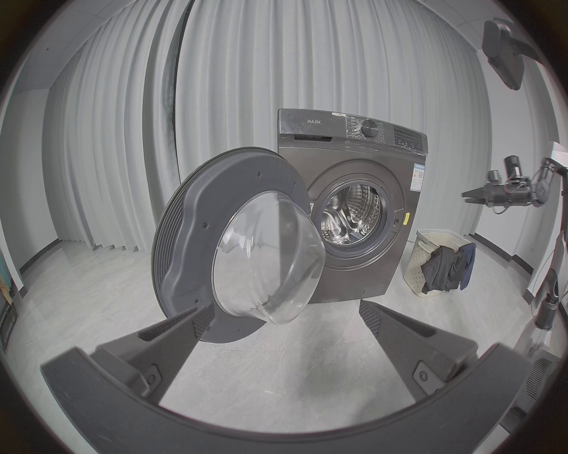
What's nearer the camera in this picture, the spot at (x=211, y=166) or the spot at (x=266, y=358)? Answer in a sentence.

It looks like the spot at (x=211, y=166) is nearer.

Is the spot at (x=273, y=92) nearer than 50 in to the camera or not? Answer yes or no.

yes

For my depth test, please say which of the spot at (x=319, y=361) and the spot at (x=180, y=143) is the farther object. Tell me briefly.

the spot at (x=180, y=143)

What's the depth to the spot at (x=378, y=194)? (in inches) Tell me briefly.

21.0 in.

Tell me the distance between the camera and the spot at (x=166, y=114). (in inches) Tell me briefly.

28.6 in, roughly.

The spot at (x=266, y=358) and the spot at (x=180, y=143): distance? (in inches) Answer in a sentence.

My estimate is 50.0 in.

